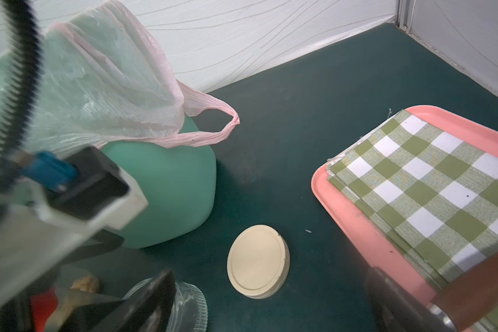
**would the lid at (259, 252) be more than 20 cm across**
No.

